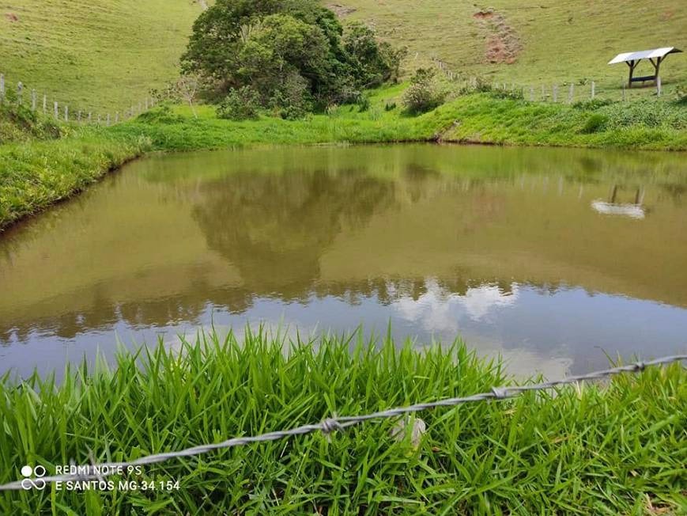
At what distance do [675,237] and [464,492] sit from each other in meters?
6.25

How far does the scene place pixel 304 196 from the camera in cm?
1066

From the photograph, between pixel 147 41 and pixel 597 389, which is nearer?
pixel 597 389

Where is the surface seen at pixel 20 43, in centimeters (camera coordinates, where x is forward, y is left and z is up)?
(3492, 2184, 1445)

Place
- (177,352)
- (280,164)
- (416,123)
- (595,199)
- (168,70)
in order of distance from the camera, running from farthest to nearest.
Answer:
(168,70) → (416,123) → (280,164) → (595,199) → (177,352)

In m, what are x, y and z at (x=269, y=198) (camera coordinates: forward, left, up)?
(10.48, 1.49, 1.21)

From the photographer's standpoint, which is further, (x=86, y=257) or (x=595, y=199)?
(x=595, y=199)

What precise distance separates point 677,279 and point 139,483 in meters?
5.44

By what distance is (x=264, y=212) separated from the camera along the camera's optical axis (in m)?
9.12

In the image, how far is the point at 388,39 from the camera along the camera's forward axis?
44377 millimetres

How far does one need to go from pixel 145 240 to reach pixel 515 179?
327 inches

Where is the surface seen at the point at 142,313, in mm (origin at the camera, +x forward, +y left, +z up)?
(4811, 1868, -511)

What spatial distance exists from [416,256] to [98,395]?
14.8 feet

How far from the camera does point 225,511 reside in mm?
2142

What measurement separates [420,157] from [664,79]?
14762 mm

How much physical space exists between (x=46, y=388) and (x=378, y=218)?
660 cm

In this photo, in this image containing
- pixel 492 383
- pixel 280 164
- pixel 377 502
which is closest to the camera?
pixel 377 502

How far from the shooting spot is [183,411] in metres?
2.36

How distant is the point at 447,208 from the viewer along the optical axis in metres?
9.13

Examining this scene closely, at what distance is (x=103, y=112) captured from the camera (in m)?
30.8

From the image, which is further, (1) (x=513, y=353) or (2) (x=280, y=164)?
(2) (x=280, y=164)

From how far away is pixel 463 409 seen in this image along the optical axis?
252 cm

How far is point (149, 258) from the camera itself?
6.49 metres
